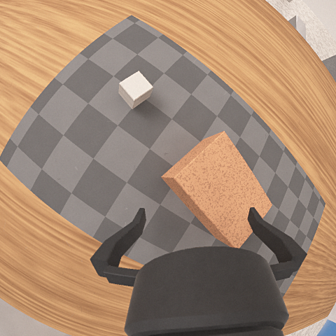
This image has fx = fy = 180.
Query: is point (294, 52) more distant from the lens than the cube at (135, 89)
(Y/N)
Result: Y
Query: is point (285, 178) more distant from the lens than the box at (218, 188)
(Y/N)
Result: Y
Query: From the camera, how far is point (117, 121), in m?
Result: approximately 0.175m
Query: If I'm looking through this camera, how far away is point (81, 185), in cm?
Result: approximately 16.4cm
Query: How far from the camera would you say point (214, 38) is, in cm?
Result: approximately 21.3cm
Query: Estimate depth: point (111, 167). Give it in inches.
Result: approximately 6.8in
